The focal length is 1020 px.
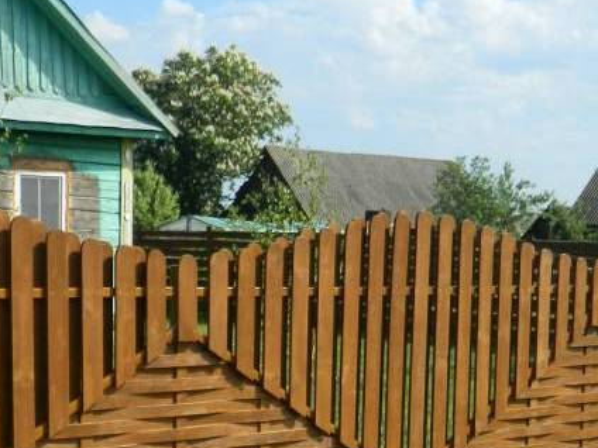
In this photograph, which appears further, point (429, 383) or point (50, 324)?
point (429, 383)

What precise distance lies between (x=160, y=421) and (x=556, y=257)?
9.83 ft

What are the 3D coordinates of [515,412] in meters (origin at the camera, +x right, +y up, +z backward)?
(1.30, -1.14, -6.25)

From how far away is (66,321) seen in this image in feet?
14.9

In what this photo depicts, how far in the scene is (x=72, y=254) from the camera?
4.58 m

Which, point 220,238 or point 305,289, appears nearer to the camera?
point 305,289

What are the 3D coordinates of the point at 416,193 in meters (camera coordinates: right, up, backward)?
(6.45, 1.63, -57.29)

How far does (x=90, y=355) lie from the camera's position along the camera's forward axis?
4.59m

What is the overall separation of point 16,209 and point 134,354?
26.5ft

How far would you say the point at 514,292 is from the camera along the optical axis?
20.5 ft

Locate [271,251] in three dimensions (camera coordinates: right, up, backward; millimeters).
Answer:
(-142, -141, -5202)

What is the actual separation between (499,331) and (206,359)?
6.55 feet

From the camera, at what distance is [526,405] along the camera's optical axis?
20.7 feet

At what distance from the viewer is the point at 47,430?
14.7ft

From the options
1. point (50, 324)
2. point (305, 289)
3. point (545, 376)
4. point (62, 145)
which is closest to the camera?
point (50, 324)

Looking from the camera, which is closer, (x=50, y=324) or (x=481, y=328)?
(x=50, y=324)

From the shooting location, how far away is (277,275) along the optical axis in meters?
5.23

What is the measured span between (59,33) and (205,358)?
30.9 feet

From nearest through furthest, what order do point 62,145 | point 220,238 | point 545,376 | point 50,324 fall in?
point 50,324
point 545,376
point 62,145
point 220,238

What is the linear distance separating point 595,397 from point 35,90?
8797 millimetres

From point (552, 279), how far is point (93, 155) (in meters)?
8.09

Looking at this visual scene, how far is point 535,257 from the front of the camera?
6357 mm

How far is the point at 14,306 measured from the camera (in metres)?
4.39
